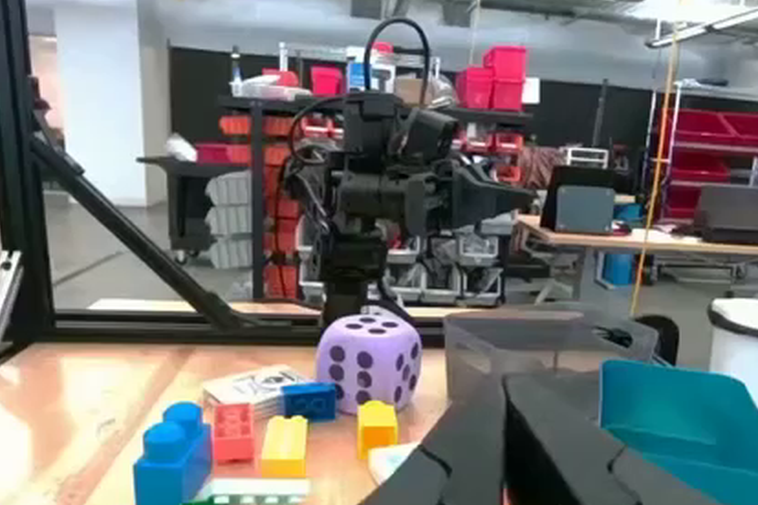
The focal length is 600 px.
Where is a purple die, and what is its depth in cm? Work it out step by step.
Pixel: (370, 344)
Edges: (317, 364), (420, 364)
Size in the image = 420 - 317 = 103 px
Physical size ≈ 9.7 cm
Distance from the camera = focal length * physical size / size in the image = 600 * 9.7 / 103 = 56.5 cm
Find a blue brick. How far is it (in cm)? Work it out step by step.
Pixel: (310, 399)
Edges: (282, 401), (335, 401)
Size in the image = 335 - 282 = 53 px
Physical size ≈ 4.7 cm
Distance from the camera = focal length * physical size / size in the image = 600 * 4.7 / 53 = 53.2 cm
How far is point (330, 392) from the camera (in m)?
0.543
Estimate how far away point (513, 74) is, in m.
2.223
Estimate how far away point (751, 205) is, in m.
2.506
